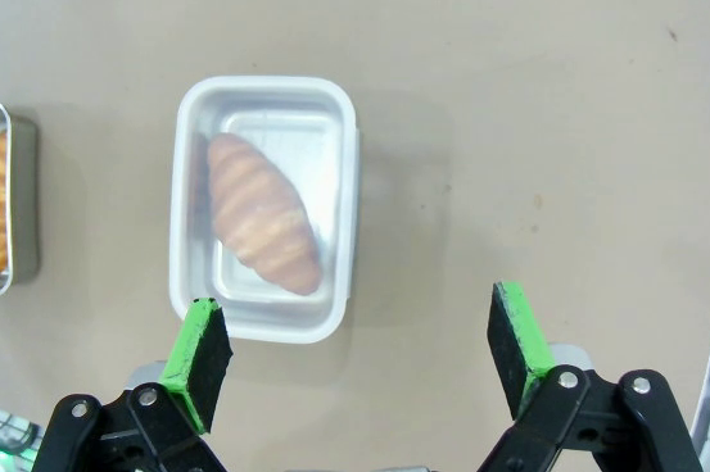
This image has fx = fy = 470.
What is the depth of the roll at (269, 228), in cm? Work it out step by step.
Physical span: about 13.2 cm
Opposite edges: (208, 161), (319, 282)
Span in the image = sqrt((319 - 208)^2 + (282 - 161)^2) = 164 px
Depth = focal length * physical span / span in the image = 470 * 13.2 / 164 = 37.8 cm
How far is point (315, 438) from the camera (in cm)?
39.1
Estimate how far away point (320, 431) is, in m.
0.390
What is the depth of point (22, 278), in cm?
38.2
